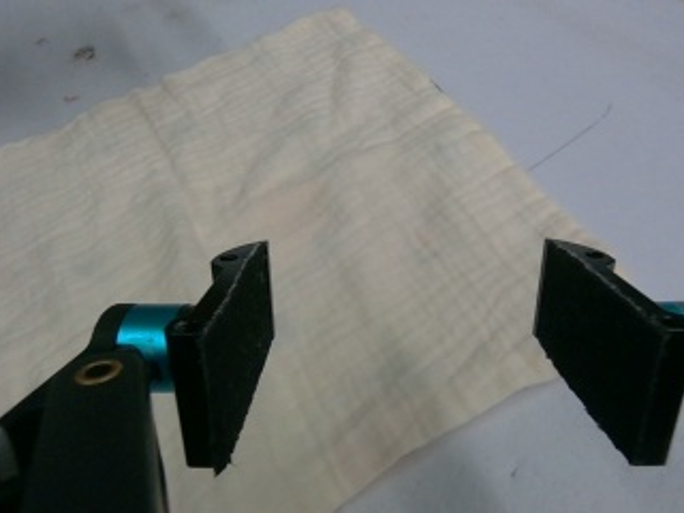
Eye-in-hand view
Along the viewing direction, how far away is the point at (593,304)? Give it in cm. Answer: 8cm
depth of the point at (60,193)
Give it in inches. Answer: 11in
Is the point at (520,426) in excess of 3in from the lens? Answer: yes
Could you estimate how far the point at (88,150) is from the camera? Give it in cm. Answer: 29cm
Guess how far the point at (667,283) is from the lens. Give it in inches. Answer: 7in
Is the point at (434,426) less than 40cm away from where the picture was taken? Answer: yes
